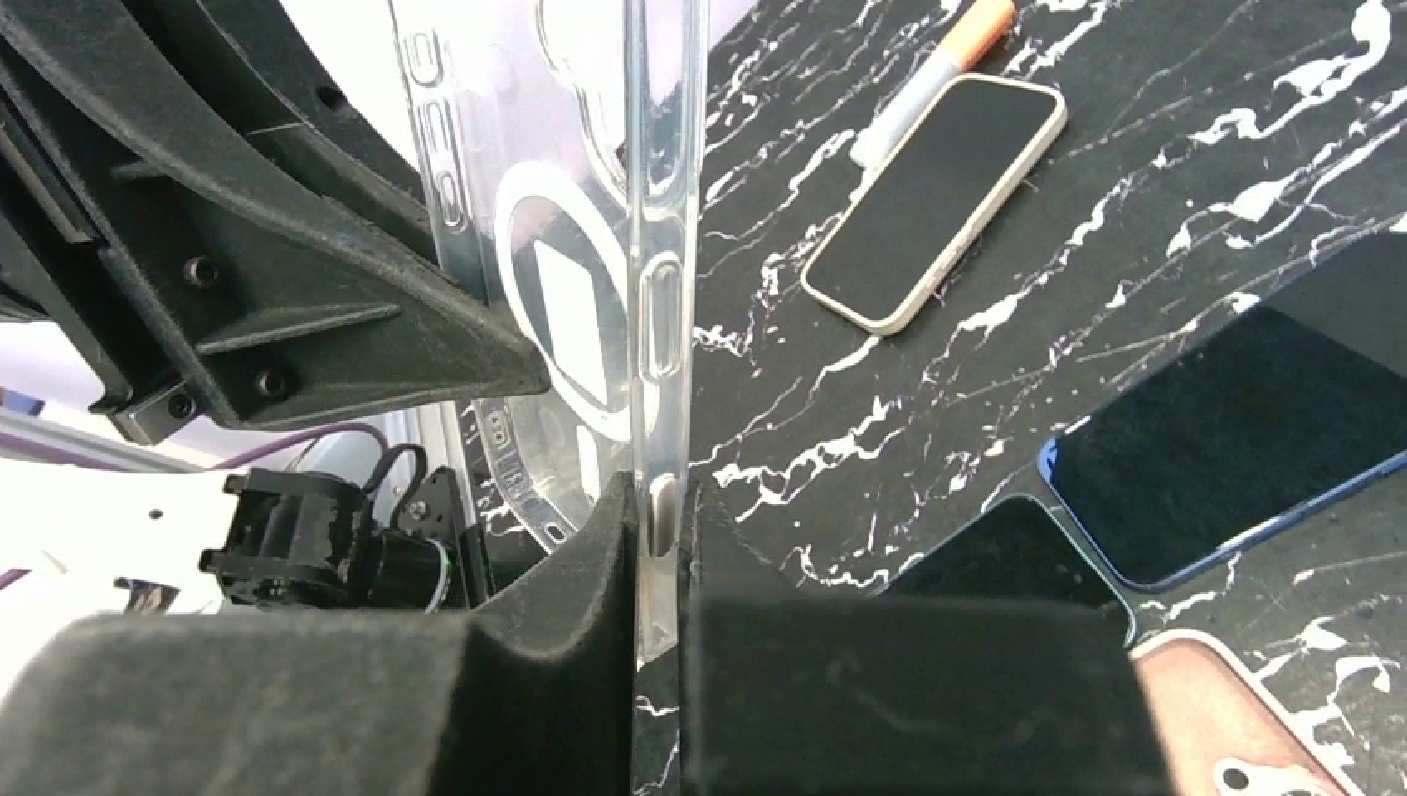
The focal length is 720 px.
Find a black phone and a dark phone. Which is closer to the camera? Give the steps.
Black phone: at (969, 150), depth ~ 37.5 cm
Dark phone: at (1248, 435), depth ~ 25.6 cm
Compare the depths: 25.6 < 37.5
Answer: dark phone
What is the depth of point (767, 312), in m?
0.433
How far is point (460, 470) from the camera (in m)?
0.566
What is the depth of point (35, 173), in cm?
14.1
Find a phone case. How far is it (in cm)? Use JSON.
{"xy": [1238, 753], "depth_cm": 22.4}
